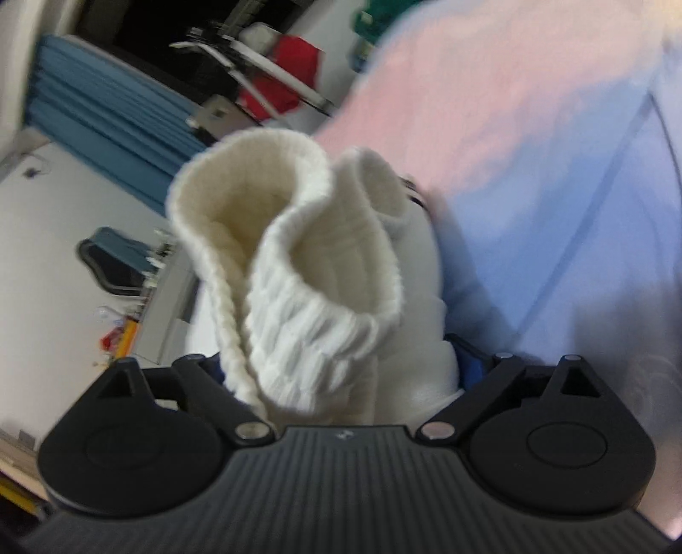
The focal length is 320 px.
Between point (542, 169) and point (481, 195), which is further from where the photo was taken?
point (481, 195)

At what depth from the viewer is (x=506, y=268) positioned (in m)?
0.158

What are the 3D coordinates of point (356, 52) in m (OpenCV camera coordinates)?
(0.044, -0.986, 1.210)

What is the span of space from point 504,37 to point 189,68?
211.5 cm

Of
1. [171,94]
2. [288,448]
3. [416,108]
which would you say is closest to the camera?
[288,448]

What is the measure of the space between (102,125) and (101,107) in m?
0.127

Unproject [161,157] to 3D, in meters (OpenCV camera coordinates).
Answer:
(-1.194, -0.716, 1.708)

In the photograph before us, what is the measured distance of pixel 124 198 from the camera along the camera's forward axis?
5.983 feet

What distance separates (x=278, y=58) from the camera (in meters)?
1.084

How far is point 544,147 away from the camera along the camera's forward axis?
0.164m

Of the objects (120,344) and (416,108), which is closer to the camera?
(416,108)

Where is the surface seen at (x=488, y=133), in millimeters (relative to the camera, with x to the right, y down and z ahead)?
(109, -104, 213)

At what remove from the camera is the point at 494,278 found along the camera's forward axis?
16.2 cm

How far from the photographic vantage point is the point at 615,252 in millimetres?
106

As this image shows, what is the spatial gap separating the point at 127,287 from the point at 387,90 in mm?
1804

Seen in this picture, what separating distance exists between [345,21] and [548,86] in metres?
1.557

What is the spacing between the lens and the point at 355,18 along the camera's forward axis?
3.537 feet

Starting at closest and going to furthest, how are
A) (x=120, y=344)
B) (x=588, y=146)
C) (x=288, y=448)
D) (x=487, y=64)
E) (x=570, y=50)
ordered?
1. (x=288, y=448)
2. (x=588, y=146)
3. (x=570, y=50)
4. (x=487, y=64)
5. (x=120, y=344)

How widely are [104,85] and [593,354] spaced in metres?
2.303

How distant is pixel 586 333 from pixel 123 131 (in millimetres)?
2291

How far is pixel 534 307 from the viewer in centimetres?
13.5

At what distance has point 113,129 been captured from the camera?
150.8cm
